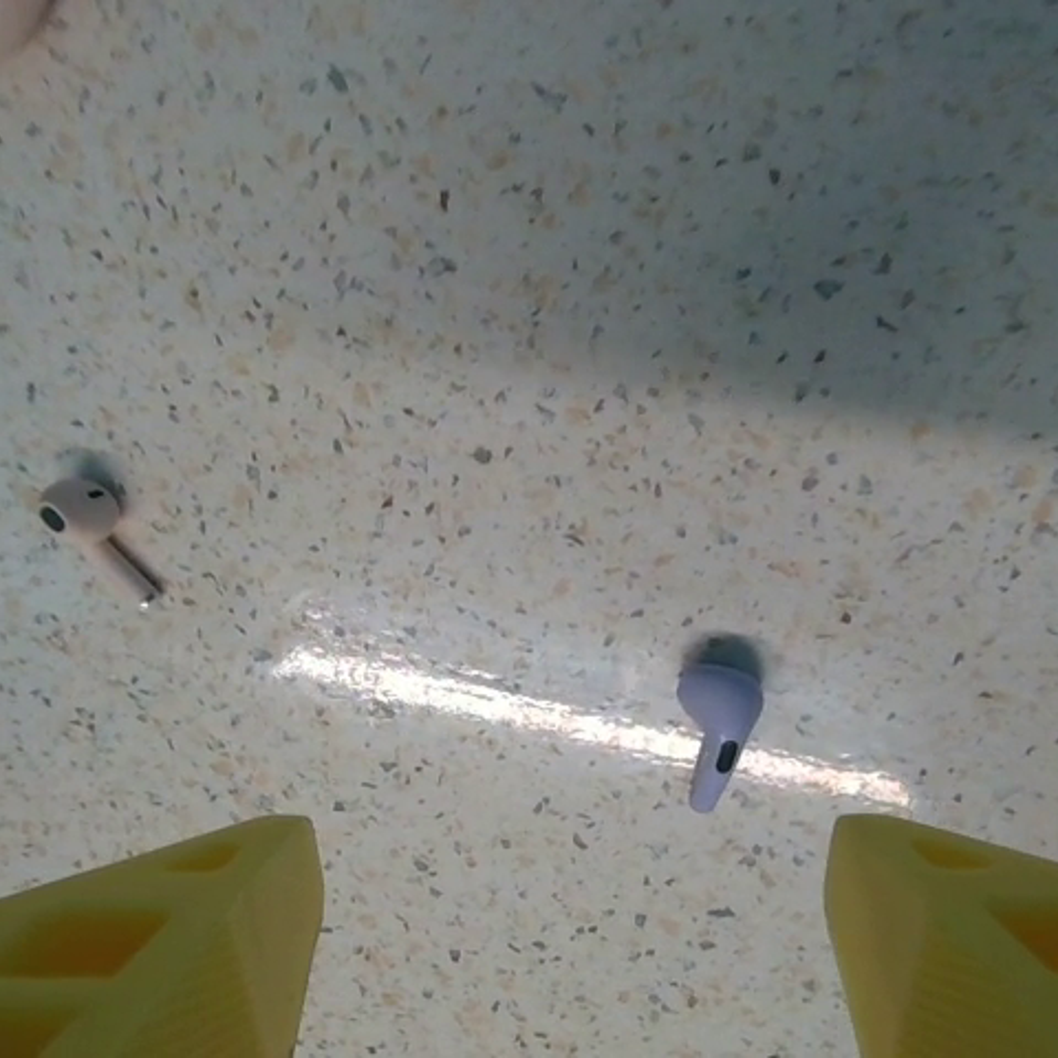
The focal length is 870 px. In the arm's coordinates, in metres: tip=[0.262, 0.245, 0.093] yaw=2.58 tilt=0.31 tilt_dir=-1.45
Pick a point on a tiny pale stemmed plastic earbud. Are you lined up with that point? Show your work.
Tiny pale stemmed plastic earbud: at (78, 508)
Spot straight below the gripper: (652, 621)
Gap right in the picture ≈ -0.120 m
Gap up in the picture ≈ 0.021 m
Picture right, in the arm's axes = (cos(yaw), sin(yaw)) = (cos(2.58), sin(2.58)) = (-0.846, 0.533)
Picture up, in the arm's axes = (-sin(yaw), cos(yaw)) = (-0.533, -0.846)
Move = gap right * picture right + gap up * picture up = -0.120 * (-0.846, 0.533) + 0.021 * (-0.533, -0.846) = (0.090, -0.082) m
New position = tip + move = (0.262, 0.245) + (0.090, -0.082) = (0.352, 0.163) m
Length of the move = sqrt(0.090^2 + (-0.082)^2) = 0.122 m
Lined up (within 0.02 m)? 0.122 >= 0.02, so no
